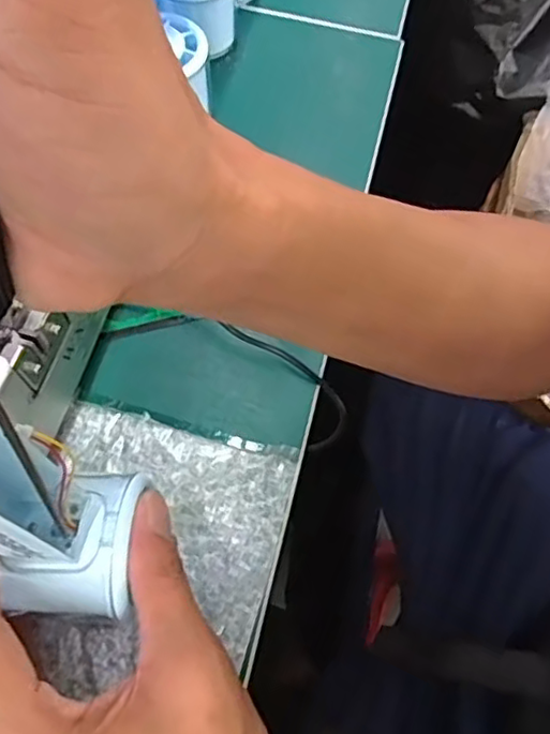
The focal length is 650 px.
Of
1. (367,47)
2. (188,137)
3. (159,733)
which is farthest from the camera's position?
(367,47)

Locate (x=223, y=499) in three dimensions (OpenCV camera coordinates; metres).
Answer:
(-0.024, 0.062, 0.325)

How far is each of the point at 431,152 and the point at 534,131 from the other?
12.7 centimetres

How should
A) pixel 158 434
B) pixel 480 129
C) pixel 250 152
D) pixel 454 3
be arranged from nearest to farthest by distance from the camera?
pixel 250 152 < pixel 158 434 < pixel 454 3 < pixel 480 129

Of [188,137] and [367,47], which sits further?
[367,47]

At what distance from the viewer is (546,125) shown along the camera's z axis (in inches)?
26.97

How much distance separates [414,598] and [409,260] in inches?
16.34

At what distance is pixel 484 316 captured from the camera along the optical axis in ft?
0.762

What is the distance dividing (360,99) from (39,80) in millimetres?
408

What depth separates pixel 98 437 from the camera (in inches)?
13.24

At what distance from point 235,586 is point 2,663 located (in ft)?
0.345

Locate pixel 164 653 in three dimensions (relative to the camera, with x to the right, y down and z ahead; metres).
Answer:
(-0.038, 0.099, 0.245)

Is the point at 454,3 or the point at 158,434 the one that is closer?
the point at 158,434

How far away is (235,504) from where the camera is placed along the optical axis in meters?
0.323

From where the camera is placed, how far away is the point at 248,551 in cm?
31.5

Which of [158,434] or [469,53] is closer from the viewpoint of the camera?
[158,434]

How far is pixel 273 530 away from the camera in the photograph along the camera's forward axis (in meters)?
0.319

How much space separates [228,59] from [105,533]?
1.083 ft

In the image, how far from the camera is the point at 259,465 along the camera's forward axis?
0.331 m

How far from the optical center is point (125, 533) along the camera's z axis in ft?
0.868

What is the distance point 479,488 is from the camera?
1.749 feet

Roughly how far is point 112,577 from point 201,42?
0.292m

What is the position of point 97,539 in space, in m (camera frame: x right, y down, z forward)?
(-0.068, 0.065, 0.265)
